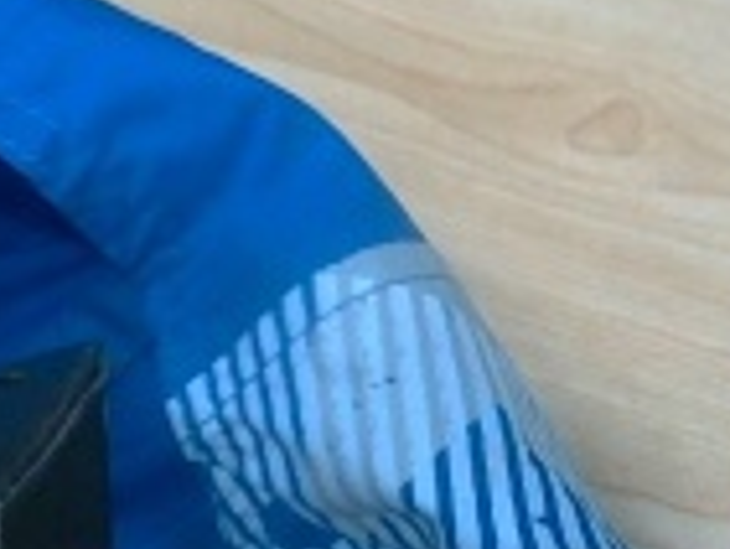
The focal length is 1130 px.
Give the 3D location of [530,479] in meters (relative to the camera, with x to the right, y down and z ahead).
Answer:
(0.017, 0.022, 0.119)

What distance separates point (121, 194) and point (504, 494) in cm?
5.5

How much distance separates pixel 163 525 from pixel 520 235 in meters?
0.08

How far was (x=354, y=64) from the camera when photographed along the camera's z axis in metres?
0.21

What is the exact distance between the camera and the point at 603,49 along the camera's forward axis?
21.6cm

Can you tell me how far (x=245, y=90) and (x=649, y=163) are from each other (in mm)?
90

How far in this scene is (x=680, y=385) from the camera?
0.17m

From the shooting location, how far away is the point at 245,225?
13.0 cm

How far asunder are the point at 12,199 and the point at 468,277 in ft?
0.24

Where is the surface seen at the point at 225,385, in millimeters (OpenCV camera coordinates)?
(-16, 13, 129)

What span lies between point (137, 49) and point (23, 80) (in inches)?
0.54

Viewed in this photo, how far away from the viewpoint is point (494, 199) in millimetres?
193

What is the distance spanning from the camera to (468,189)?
195mm

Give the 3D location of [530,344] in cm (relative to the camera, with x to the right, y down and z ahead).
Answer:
(2.5, 1.1, 17.6)

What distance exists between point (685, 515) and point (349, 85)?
9.8 cm

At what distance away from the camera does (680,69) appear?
213 mm

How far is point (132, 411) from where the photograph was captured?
6.41 inches

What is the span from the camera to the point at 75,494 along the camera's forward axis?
0.289ft
